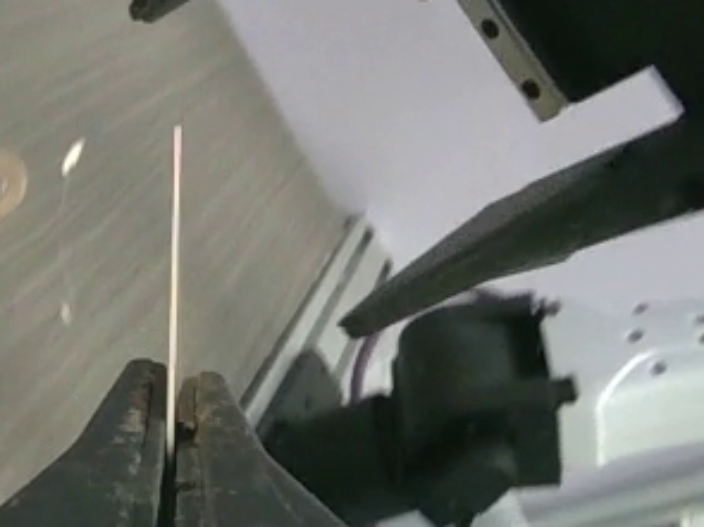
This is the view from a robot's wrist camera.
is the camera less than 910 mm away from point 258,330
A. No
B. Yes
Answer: B
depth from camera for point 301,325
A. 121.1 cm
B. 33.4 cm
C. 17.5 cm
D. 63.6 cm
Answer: D
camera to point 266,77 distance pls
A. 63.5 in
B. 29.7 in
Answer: B
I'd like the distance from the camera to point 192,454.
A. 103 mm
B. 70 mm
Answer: A
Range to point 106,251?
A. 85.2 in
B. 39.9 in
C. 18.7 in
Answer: C
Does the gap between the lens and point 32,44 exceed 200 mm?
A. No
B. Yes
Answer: B
